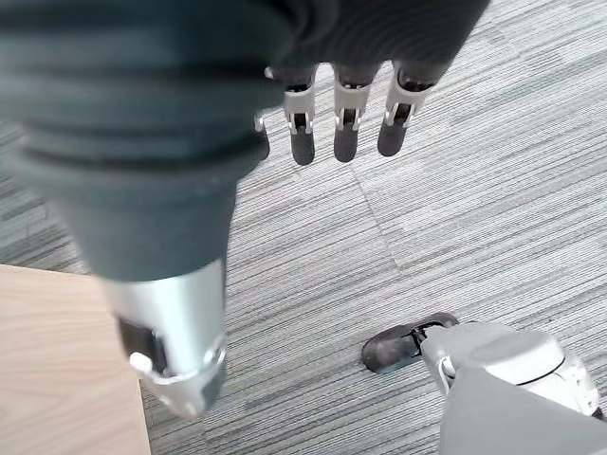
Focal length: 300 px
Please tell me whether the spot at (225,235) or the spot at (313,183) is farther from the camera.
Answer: spot at (313,183)
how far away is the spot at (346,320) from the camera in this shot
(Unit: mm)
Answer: 535
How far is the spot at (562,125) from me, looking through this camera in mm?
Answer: 583
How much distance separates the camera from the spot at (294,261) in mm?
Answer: 579
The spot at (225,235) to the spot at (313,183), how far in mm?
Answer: 574
